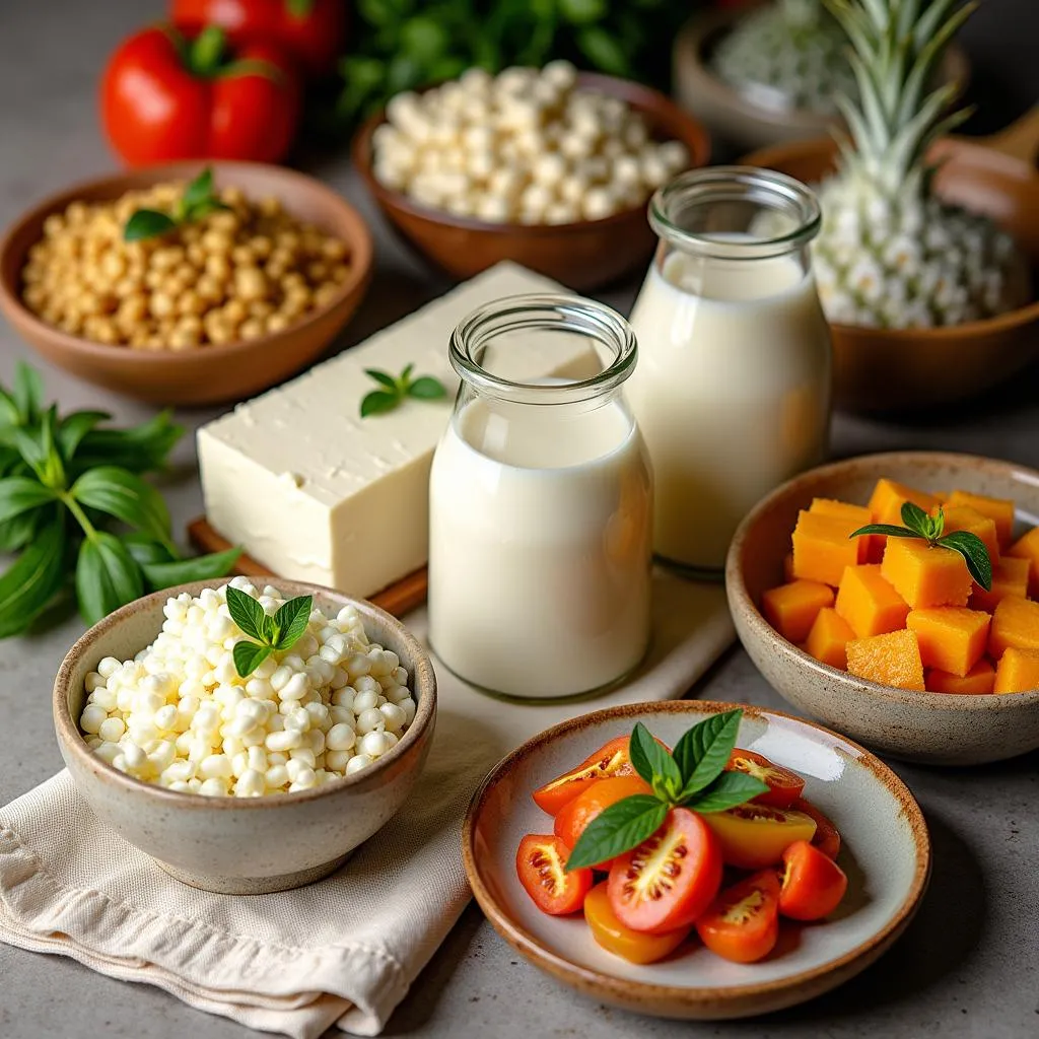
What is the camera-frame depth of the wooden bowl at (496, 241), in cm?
92.3
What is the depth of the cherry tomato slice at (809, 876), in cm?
63.3
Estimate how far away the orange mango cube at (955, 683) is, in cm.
69.1
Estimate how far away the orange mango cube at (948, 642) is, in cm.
68.8
